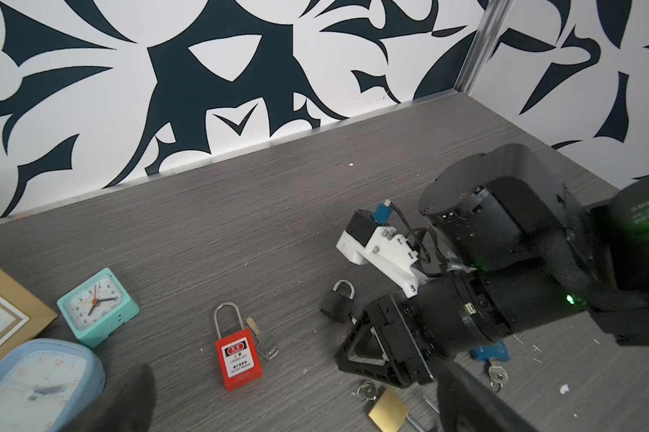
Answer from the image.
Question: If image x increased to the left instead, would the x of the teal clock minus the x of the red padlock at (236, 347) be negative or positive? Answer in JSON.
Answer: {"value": "positive"}

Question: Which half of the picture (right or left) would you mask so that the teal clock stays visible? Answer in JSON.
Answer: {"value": "right"}

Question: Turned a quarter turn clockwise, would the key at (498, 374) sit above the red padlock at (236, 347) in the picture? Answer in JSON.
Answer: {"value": "no"}

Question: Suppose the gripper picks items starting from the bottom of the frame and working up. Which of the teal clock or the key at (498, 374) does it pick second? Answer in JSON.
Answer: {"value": "the teal clock"}

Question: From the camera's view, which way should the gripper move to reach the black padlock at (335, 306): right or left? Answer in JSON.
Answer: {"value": "right"}

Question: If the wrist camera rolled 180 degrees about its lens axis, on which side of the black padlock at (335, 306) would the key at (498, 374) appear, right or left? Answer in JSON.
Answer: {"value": "left"}

